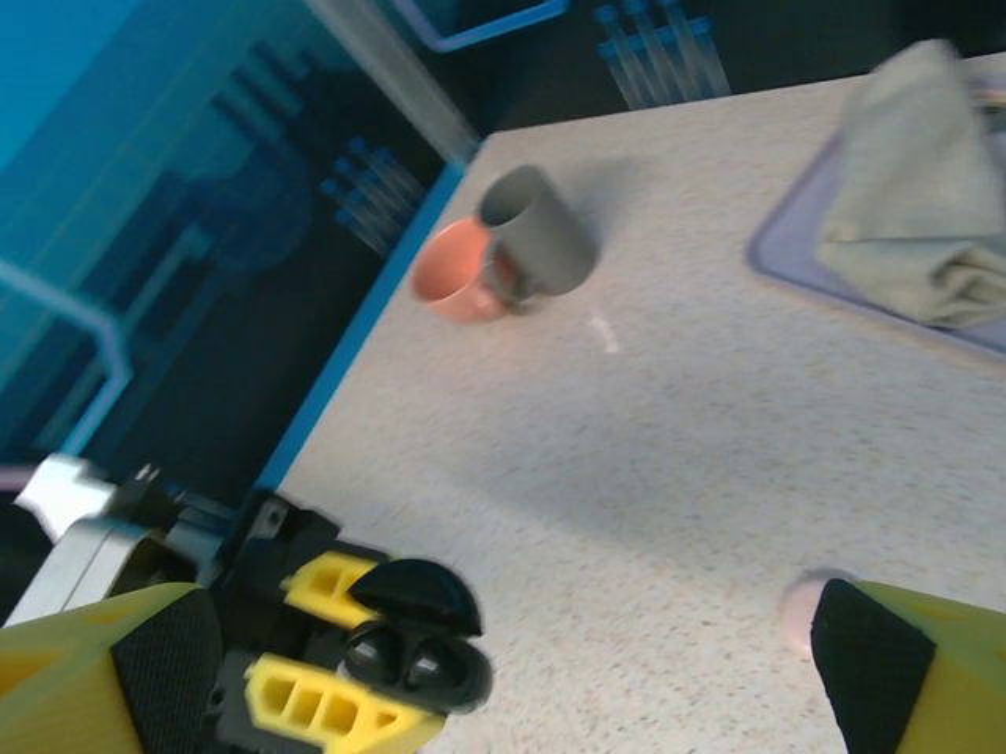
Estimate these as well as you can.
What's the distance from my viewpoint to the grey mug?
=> 58.7 centimeters
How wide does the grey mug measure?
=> 10.5 centimeters
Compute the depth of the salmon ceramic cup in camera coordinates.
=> 71.7 centimeters
